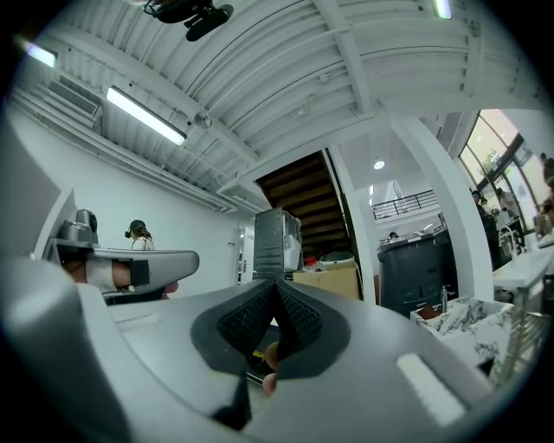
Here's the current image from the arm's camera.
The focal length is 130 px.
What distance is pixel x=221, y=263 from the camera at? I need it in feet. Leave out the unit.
9.3
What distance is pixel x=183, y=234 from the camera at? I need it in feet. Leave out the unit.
7.5
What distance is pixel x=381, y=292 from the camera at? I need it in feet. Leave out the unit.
3.3
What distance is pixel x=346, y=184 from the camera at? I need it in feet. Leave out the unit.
4.2
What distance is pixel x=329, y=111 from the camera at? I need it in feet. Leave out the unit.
4.3
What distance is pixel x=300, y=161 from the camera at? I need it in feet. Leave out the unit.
6.6
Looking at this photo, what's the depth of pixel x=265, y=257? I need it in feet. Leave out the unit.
5.3
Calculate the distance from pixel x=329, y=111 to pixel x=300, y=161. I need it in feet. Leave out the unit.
2.8
